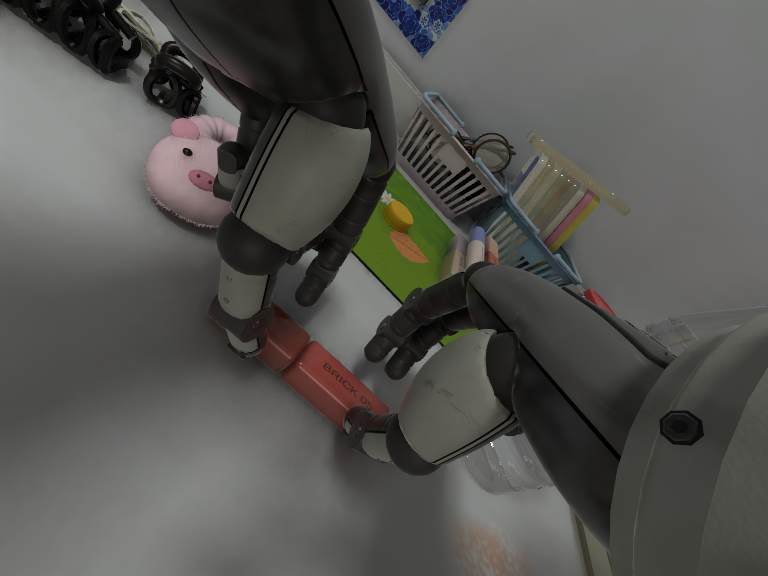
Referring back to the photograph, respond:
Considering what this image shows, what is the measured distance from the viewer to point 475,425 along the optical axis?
7.4cm

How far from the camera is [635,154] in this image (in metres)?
0.434

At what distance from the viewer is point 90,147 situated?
14.7 cm

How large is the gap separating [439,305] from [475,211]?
42.8cm

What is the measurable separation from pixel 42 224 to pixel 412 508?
7.89 inches

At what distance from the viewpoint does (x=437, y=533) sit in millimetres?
164

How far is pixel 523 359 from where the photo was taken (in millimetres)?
67

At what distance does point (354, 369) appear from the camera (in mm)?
184

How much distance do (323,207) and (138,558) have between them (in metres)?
0.113

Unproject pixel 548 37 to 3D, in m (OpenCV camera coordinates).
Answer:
(0.207, -0.315, 0.401)

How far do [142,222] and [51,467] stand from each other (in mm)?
99

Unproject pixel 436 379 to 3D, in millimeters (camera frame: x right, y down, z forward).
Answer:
(13, 23, 80)

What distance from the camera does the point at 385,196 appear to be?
33.5cm

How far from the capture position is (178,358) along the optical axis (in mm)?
125

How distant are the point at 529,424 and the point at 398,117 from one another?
20.07 inches

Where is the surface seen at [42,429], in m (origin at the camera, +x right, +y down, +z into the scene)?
(-0.099, 0.041, 0.092)

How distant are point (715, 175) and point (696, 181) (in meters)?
0.019

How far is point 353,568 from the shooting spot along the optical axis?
0.128 meters

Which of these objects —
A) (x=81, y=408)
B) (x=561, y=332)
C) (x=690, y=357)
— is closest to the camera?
(x=690, y=357)

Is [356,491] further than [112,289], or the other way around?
[356,491]

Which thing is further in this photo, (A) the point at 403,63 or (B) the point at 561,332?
(A) the point at 403,63

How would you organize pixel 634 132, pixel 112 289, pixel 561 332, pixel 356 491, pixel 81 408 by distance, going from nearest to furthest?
1. pixel 561 332
2. pixel 81 408
3. pixel 112 289
4. pixel 356 491
5. pixel 634 132

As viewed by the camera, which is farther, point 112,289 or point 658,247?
point 658,247
